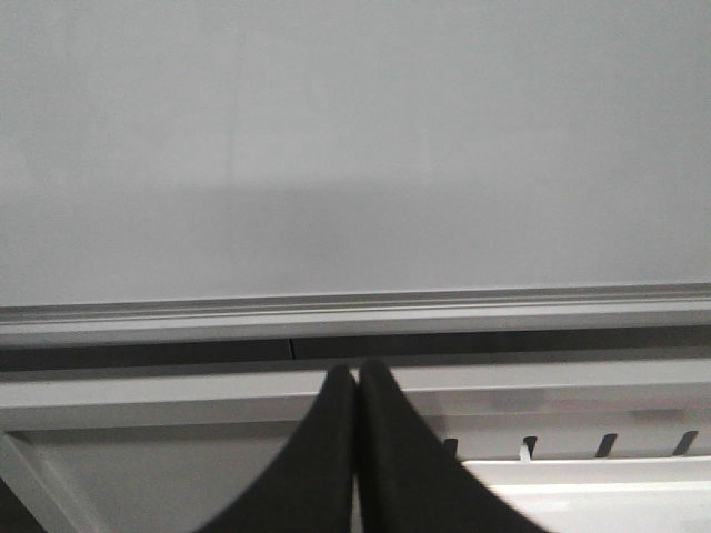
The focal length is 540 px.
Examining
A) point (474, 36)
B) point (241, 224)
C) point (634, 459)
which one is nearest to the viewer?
point (474, 36)

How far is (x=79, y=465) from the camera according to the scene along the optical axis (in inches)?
11.42

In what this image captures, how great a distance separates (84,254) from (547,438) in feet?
0.82

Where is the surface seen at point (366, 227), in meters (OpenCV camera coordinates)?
(0.003, -0.013, 0.250)

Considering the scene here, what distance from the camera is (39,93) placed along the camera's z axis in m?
0.21

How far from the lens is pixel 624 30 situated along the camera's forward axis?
0.662ft

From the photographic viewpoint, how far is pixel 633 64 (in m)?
0.21

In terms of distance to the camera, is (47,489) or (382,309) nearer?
(382,309)

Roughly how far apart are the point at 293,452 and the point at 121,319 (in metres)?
0.17

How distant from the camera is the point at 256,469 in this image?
0.30m

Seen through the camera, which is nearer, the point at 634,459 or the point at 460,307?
the point at 460,307

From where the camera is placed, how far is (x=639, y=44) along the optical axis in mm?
205

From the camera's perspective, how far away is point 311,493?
69 mm

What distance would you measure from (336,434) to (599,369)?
0.21 metres

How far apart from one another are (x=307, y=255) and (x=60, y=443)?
0.16m

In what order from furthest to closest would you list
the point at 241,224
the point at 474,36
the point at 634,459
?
1. the point at 634,459
2. the point at 241,224
3. the point at 474,36

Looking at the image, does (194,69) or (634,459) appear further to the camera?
(634,459)

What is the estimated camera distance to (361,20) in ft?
0.65

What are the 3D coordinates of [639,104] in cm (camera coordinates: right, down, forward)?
(11.2, -6.0, 22.0)

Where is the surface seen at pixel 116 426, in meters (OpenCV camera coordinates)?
(-0.116, 0.082, 0.262)

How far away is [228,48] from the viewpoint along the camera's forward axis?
20.3cm

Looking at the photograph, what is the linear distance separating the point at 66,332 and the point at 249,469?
0.412ft

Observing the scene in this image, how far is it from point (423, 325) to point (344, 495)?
0.558 feet
